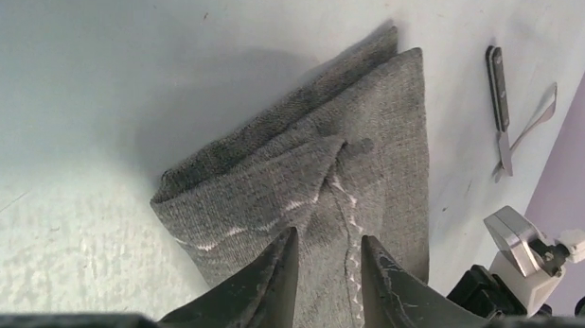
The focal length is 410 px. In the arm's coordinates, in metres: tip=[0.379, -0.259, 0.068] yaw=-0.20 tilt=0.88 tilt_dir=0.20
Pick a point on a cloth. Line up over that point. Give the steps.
Cloth: pixel (318, 170)
Where the gripper would land: (291, 220)
Gap right in the picture ≈ 0.015 m
Gap up in the picture ≈ 0.016 m
Picture right, in the arm's axes = (cos(yaw), sin(yaw)) = (cos(-0.20), sin(-0.20)) = (0.980, -0.199)
Picture up, in the arm's axes = (-sin(yaw), cos(yaw)) = (0.199, 0.980)
Move = gap right · picture right + gap up · picture up = 0.015 · (0.980, -0.199) + 0.016 · (0.199, 0.980) = (0.018, 0.013) m
Goal = tip + move = (0.379, -0.259) + (0.018, 0.013) = (0.397, -0.246) m
Distance to move = √(0.018² + 0.013²) = 0.022 m
Lined up already (within 0.02 m)? 0.022 ≥ 0.02, so no
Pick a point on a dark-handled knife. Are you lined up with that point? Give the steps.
Dark-handled knife: pixel (494, 50)
Where the gripper would land: (291, 220)
Gap right in the picture ≈ 0.241 m
Gap up in the picture ≈ 0.017 m
Picture right, in the arm's axes = (cos(yaw), sin(yaw)) = (cos(-0.20), sin(-0.20)) = (0.980, -0.199)
Picture up, in the arm's axes = (-sin(yaw), cos(yaw)) = (0.199, 0.980)
Move = gap right · picture right + gap up · picture up = 0.241 · (0.980, -0.199) + 0.017 · (0.199, 0.980) = (0.240, -0.031) m
Goal = tip + move = (0.379, -0.259) + (0.240, -0.031) = (0.619, -0.290) m
Distance to move = √(0.240² + (-0.031)²) = 0.242 m
Lined up (within 0.02 m)? 0.242 ≥ 0.02, so no
